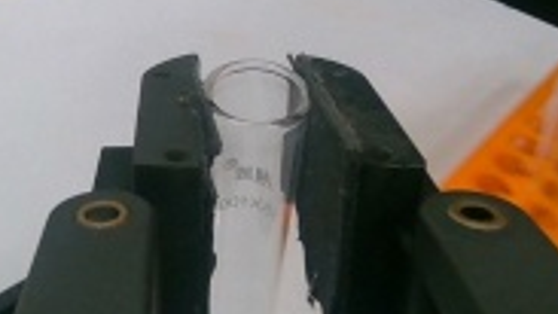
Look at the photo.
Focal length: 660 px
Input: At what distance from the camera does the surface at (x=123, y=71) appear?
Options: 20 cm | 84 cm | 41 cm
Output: 41 cm
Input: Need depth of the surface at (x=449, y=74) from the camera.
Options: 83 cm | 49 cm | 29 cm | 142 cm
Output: 49 cm
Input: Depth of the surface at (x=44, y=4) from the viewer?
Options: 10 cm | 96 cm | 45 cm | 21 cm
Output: 45 cm
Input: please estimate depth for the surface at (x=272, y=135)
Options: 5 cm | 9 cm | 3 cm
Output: 9 cm
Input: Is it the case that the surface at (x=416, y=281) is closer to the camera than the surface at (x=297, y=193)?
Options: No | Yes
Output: Yes
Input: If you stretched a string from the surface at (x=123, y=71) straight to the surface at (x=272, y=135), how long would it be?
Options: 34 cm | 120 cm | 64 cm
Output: 34 cm
